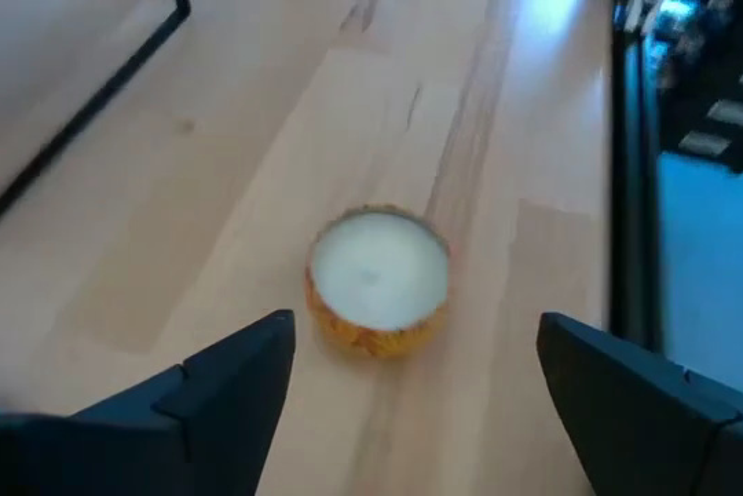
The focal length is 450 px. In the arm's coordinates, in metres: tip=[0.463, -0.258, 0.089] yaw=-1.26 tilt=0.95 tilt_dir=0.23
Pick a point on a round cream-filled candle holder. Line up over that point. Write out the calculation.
Round cream-filled candle holder: at (377, 266)
Where the gripper would land: (376, 419)
Offset right in the picture: about -0.003 m
Offset up in the picture: about 0.052 m
Picture right, in the arm's axes = (cos(yaw), sin(yaw)) = (cos(-1.26), sin(-1.26)) = (0.306, -0.952)
Picture up, in the arm's axes = (-sin(yaw), cos(yaw)) = (0.952, 0.306)
Move = offset right * picture right + offset up * picture up = -0.003 * (0.306, -0.952) + 0.052 * (0.952, 0.306) = (0.049, 0.019) m
Goal = tip + move = (0.463, -0.258) + (0.049, 0.019) = (0.512, -0.239) m
Length of the move = sqrt(0.049^2 + 0.019^2) = 0.053 m
Lined up before the move (within 0.02 m)? 0.053 >= 0.02, so no
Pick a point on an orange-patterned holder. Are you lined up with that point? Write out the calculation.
Orange-patterned holder: at (365, 342)
Where the gripper would land: (376, 419)
Offset right in the picture: about -0.008 m
Offset up in the picture: about 0.021 m
Picture right, in the arm's axes = (cos(yaw), sin(yaw)) = (cos(-1.26), sin(-1.26)) = (0.306, -0.952)
Picture up, in the arm's axes = (-sin(yaw), cos(yaw)) = (0.952, 0.306)
Move = offset right * picture right + offset up * picture up = -0.008 * (0.306, -0.952) + 0.021 * (0.952, 0.306) = (0.018, 0.014) m
Goal = tip + move = (0.463, -0.258) + (0.018, 0.014) = (0.481, -0.244) m
Length of the move = sqrt(0.018^2 + 0.014^2) = 0.023 m
Lined up (within 0.02 m)? 0.023 >= 0.02, so no
